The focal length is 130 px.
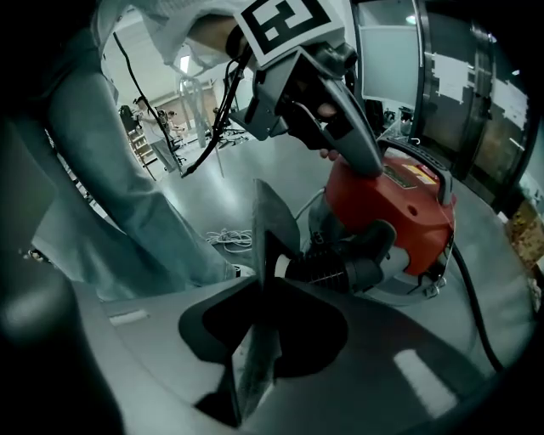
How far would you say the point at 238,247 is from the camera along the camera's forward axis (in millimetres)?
596

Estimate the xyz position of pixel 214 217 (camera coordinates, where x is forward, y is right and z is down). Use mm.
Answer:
(775, -350, 19)

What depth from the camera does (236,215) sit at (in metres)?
0.754

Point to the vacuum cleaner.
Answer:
[391, 200]

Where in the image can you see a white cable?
(223, 238)

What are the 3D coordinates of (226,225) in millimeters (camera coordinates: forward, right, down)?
(712, -249, 65)

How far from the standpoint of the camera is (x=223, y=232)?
0.672 meters

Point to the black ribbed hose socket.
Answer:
(344,265)

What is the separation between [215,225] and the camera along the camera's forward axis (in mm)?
727

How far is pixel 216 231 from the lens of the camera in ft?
2.270

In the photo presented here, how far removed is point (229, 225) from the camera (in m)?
0.707

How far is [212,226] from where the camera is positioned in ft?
2.382

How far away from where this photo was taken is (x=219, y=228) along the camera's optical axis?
2.301ft
